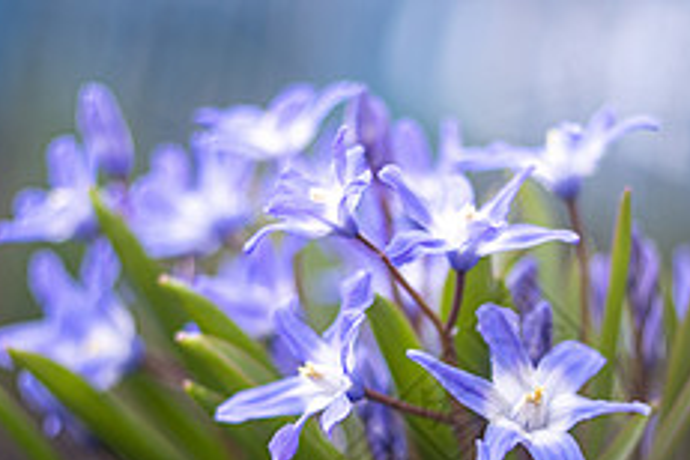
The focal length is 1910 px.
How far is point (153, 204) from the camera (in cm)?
36.0
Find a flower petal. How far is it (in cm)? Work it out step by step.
Location: (267, 401)
Endpoints: (216, 413), (312, 389)
Span in pixels = √((312 - 216)² + (413 - 389)²) = 99 px
True span ≈ 1.6 cm
Depth = focal length × true span / span in pixels = 1910 × 1.6 / 99 = 30.9 cm
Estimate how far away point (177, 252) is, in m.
0.36
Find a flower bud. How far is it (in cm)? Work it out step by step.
Location: (103, 132)
Endpoints: (91, 85), (117, 177)
Span in pixels = √((117 - 91)² + (177 - 85)²) = 96 px
True span ≈ 1.9 cm
Depth = focal length × true span / span in pixels = 1910 × 1.9 / 96 = 37.8 cm
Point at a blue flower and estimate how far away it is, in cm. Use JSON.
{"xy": [530, 404], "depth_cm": 29.7}
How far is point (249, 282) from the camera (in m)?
0.36
